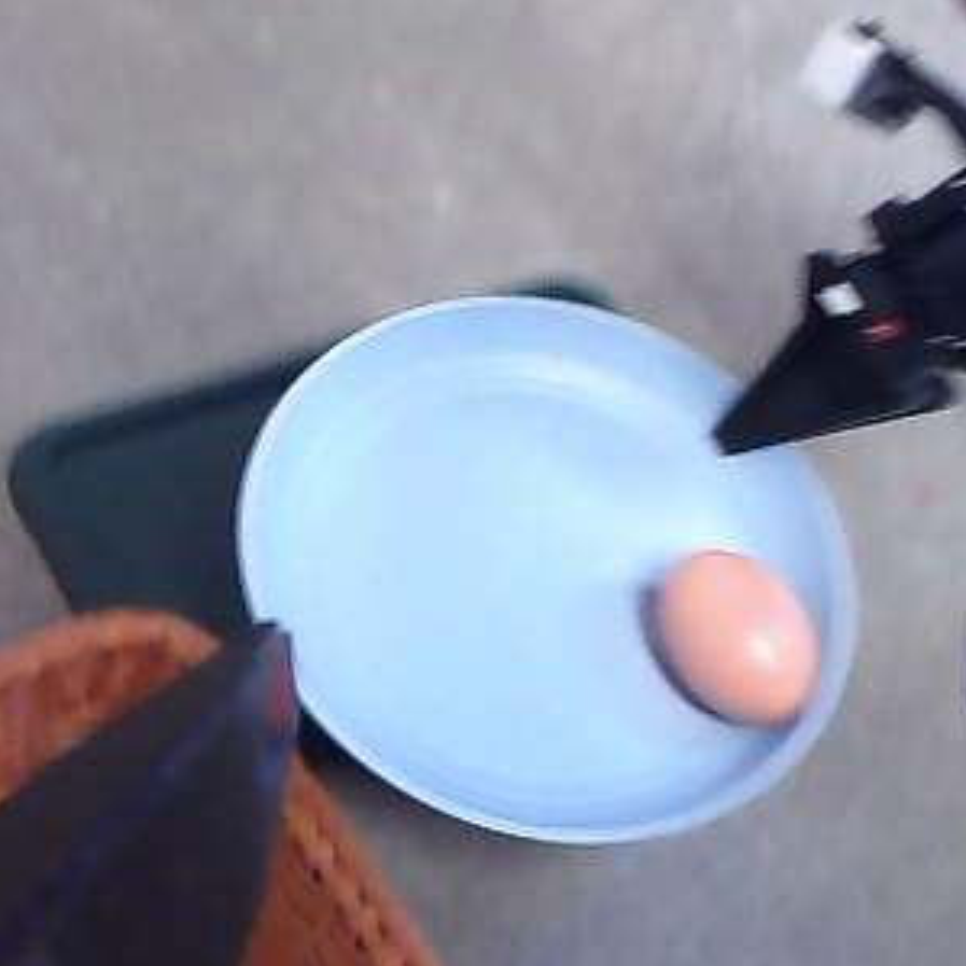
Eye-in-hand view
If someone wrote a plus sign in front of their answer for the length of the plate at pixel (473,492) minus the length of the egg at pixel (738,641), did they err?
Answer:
no
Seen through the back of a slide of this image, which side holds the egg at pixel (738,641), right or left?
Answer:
left
